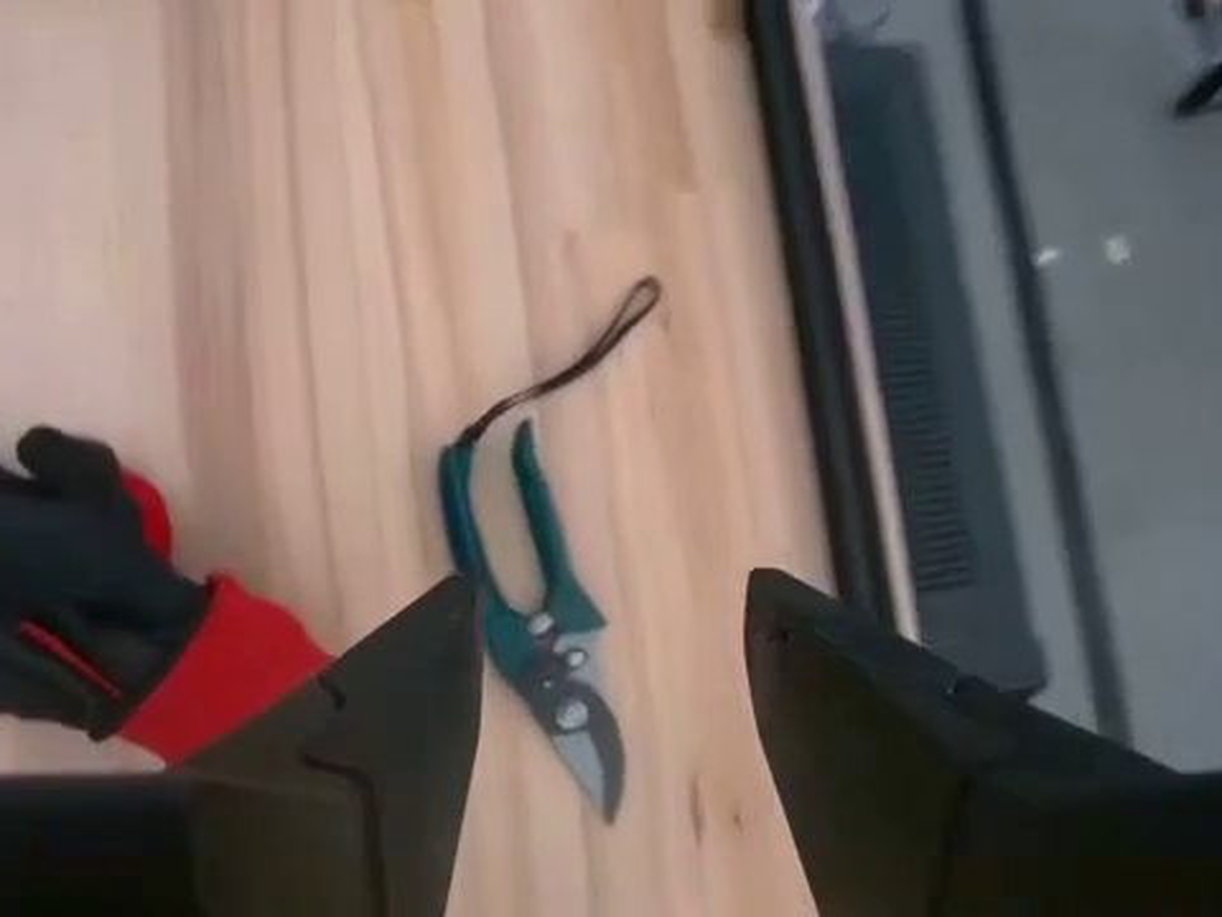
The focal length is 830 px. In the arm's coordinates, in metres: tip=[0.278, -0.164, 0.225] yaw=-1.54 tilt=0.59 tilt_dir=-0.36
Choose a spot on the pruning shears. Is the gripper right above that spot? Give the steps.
Pruning shears: at (546, 612)
Where the gripper would land: (427, 609)
Offset right in the picture ≈ 0.048 m
Offset up in the picture ≈ -0.001 m
Picture right, in the arm's axes = (cos(yaw), sin(yaw)) = (cos(-1.54), sin(-1.54)) = (0.031, -1.000)
Picture up, in the arm's axes = (-sin(yaw), cos(yaw)) = (1.000, 0.031)
Move = offset right * picture right + offset up * picture up = 0.048 * (0.031, -1.000) + (-0.001) * (1.000, 0.031) = (0.000, -0.048) m
Target = tip + move = (0.278, -0.164) + (0.000, -0.048) = (0.278, -0.212) m
Length of the move = sqrt(0.000^2 + (-0.048)^2) = 0.048 m
Lined up (within 0.02 m)? 0.048 >= 0.02, so no
